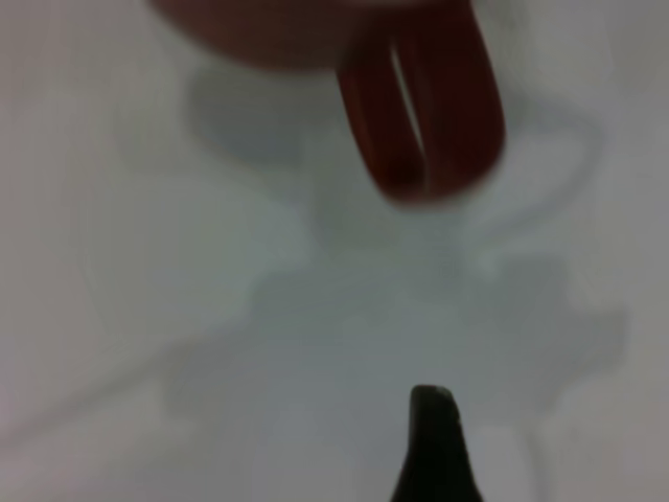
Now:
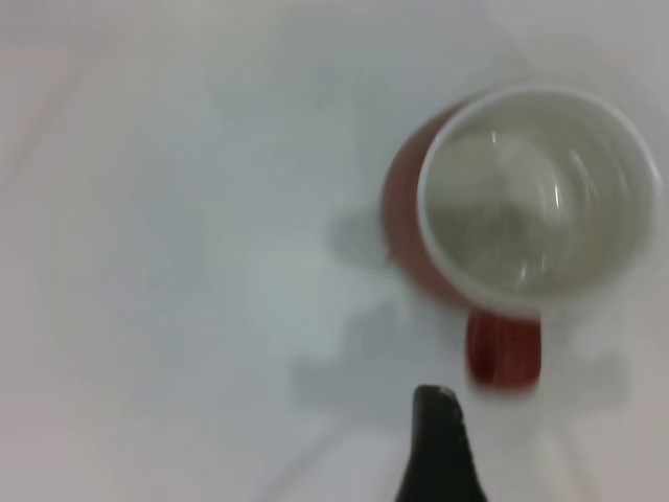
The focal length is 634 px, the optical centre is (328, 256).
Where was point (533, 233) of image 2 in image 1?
out of view
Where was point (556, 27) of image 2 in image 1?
out of view
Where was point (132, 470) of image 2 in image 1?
out of view
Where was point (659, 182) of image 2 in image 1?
out of view
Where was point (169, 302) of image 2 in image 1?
out of view
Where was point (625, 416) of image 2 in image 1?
out of view
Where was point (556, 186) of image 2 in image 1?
out of view
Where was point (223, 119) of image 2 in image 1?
out of view
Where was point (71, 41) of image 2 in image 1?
out of view
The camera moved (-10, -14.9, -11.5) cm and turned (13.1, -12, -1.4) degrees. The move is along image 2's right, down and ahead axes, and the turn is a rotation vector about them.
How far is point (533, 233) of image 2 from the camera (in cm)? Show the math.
Same point in image 1: out of view, so can't triangulate
Estimated depth ~ 28.4 cm
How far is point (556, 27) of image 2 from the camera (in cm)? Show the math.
Same point in image 1: out of view, so can't triangulate
Estimated depth ~ 28.2 cm
